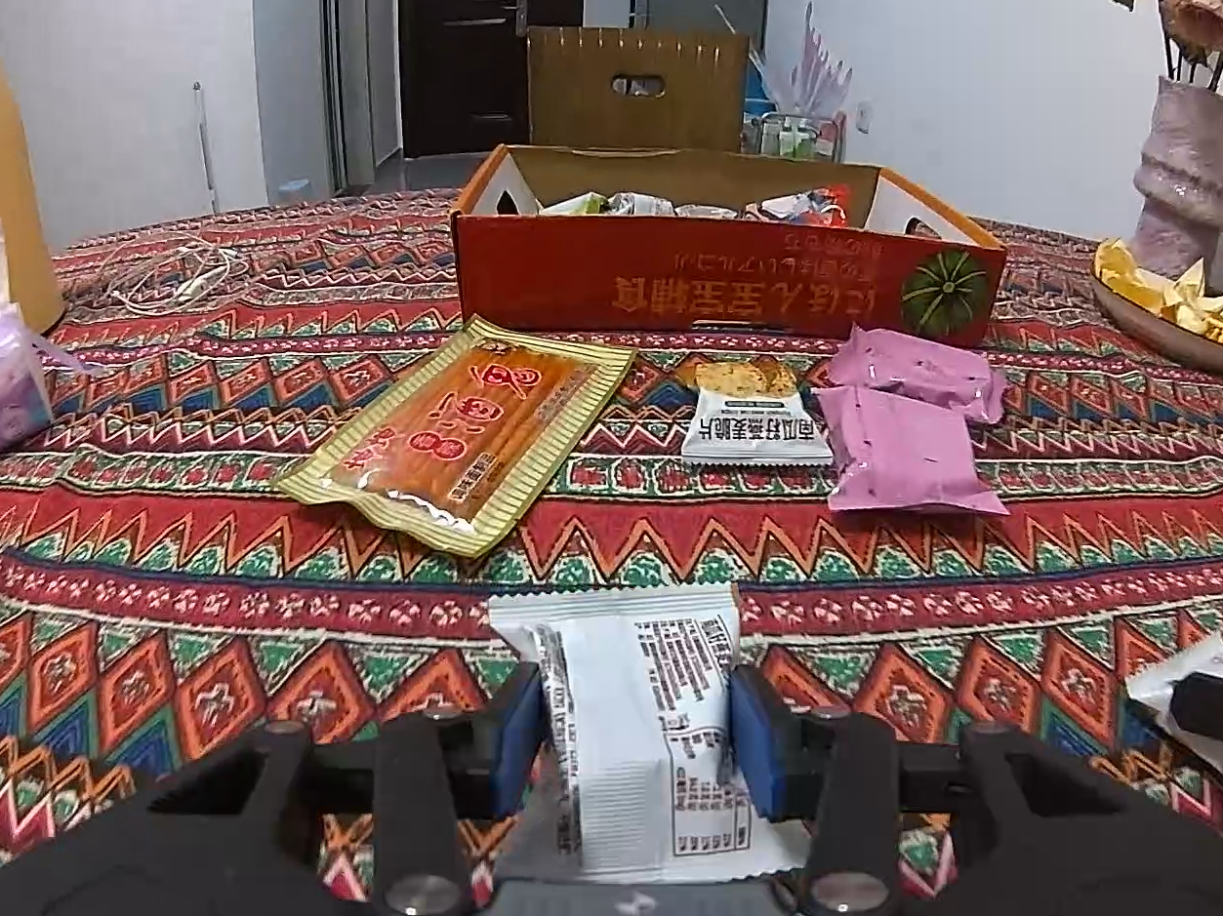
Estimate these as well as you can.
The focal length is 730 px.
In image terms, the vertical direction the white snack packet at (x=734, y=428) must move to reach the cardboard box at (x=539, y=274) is up.
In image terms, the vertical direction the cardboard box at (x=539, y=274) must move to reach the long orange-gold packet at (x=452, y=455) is down.
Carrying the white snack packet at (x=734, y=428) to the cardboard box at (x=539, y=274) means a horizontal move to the left in the frame.
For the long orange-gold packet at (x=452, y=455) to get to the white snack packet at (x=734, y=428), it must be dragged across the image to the right.
